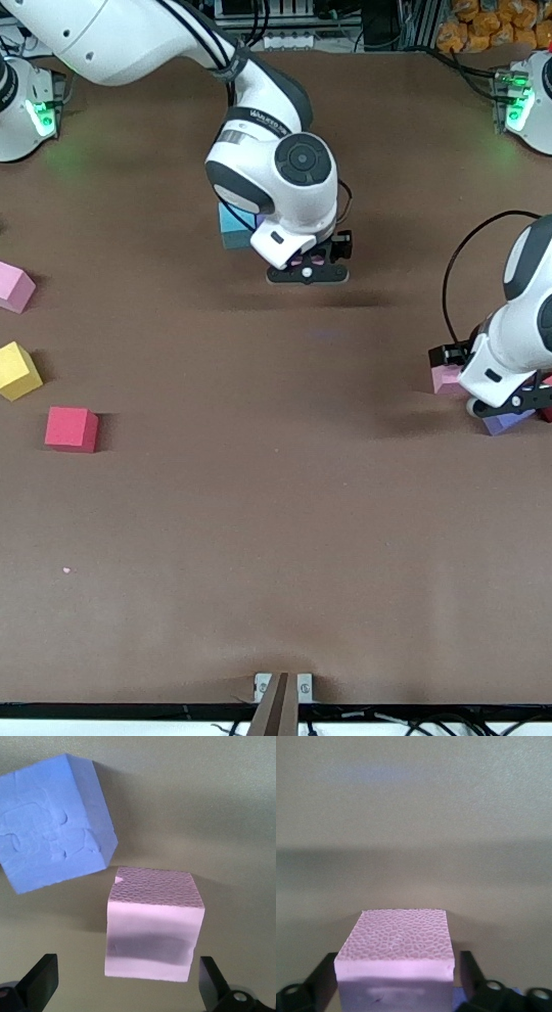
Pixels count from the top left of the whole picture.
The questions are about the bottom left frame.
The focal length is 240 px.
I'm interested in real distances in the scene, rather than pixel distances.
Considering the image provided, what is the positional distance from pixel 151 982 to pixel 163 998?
27 mm

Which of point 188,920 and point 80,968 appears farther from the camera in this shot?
point 80,968

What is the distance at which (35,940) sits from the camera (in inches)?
9.17

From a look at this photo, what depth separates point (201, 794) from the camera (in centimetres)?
17.6

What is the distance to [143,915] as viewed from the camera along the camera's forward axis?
0.15 metres

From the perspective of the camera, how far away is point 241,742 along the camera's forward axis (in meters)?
0.16

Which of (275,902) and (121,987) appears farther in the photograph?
(121,987)

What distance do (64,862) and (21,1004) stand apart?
71 mm

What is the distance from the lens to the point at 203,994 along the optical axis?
0.449 feet

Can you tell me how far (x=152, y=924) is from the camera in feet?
0.49

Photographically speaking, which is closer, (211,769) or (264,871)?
(211,769)

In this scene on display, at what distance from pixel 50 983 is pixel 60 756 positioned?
0.406 ft

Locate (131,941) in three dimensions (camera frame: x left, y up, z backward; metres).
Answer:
(0.004, -0.043, -0.156)

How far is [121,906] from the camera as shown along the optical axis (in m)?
0.15

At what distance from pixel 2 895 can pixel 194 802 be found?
0.596ft

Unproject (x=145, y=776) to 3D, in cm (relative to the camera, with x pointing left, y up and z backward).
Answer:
(-0.5, 7.0, -17.3)

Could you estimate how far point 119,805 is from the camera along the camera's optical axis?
0.595 feet

